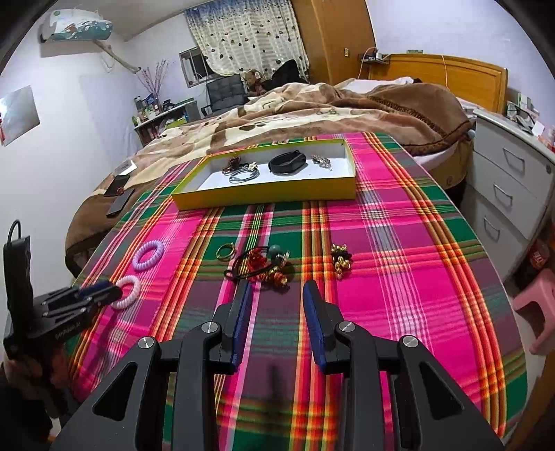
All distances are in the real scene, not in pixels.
So how far is the spot at pixel column 255, row 321 from the spot at pixel column 230, row 64?
283.0 centimetres.
The spot at pixel column 230, row 64: how much farther than the spot at pixel column 378, row 181?
167.2 centimetres.
How far away from the viewer does the spot at pixel column 372, row 80 sit?
123.9 centimetres.
Is it the case that the spot at pixel column 239, row 326 is closer to the camera than the spot at pixel column 176, row 297? Answer yes or no.
Yes.
What distance is the spot at pixel column 255, row 321 from the camera at?
16.5 centimetres.
How far off is the spot at pixel column 378, row 181 from the spot at pixel column 372, row 80?
160.0 centimetres.
Looking at this photo, what's the depth of the spot at pixel column 456, row 226?
18.4 centimetres.
